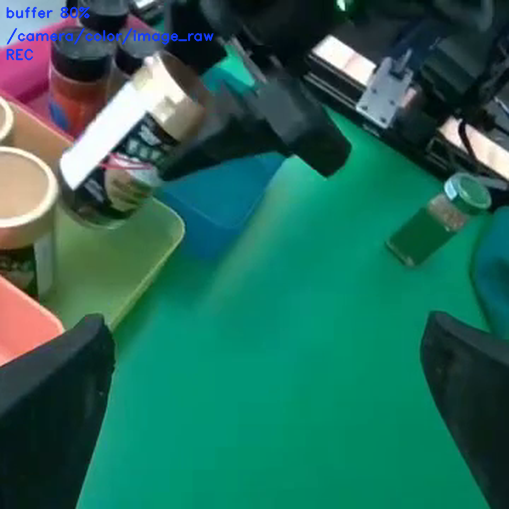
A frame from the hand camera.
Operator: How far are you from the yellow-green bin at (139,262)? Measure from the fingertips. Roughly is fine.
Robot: 29 centimetres
